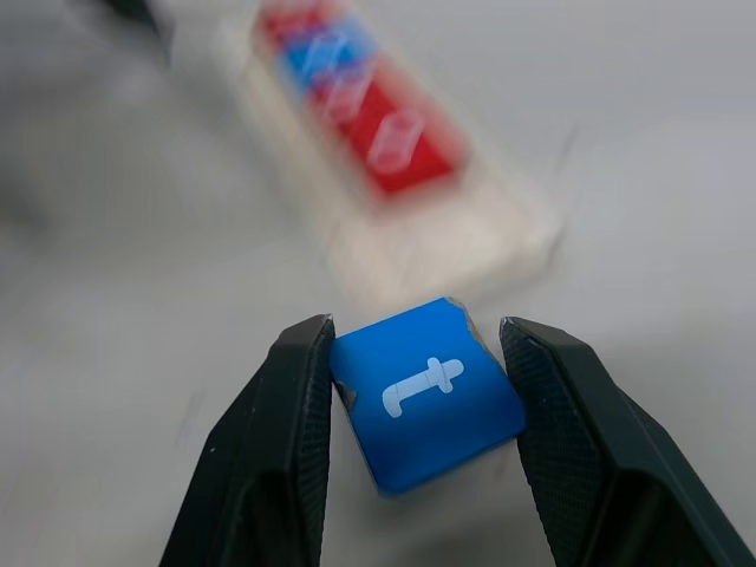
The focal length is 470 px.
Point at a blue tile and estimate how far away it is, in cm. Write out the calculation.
Pixel: (437, 402)
Edge pixels: (387, 319), (458, 463)
Size in pixels = sqrt((458 - 387)**2 + (463 - 319)**2) = 161 px
Real size ~ 3.2 cm
Distance from the camera = focal length * real size / size in pixels = 470 * 3.2 / 161 = 9.3 cm
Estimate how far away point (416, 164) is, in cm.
14.3
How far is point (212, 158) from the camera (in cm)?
16.4
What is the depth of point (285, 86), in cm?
17.9
